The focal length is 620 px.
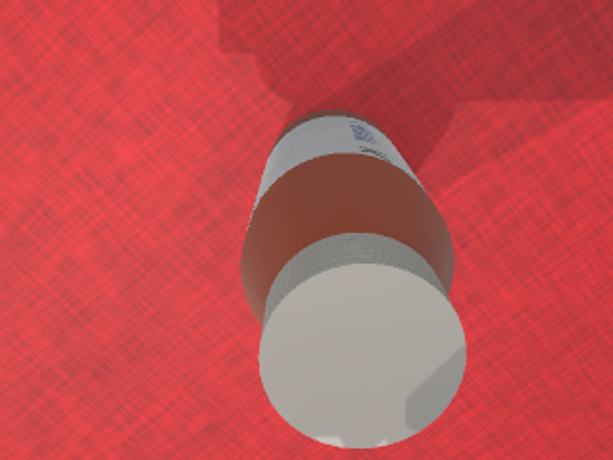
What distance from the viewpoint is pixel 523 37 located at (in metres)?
0.18

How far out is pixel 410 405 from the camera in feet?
0.30

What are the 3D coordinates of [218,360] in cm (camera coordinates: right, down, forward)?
(-3.0, 4.5, 21.6)

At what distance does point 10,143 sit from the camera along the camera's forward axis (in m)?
0.19

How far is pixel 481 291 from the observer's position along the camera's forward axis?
0.21m

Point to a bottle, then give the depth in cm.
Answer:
[352, 289], 8.6 cm

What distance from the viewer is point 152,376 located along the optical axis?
218mm

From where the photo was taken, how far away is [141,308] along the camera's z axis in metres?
0.21

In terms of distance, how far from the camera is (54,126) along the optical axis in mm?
190

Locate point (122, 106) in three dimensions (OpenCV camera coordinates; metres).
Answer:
(-0.056, -0.038, 0.188)

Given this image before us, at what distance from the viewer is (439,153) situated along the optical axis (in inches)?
7.58
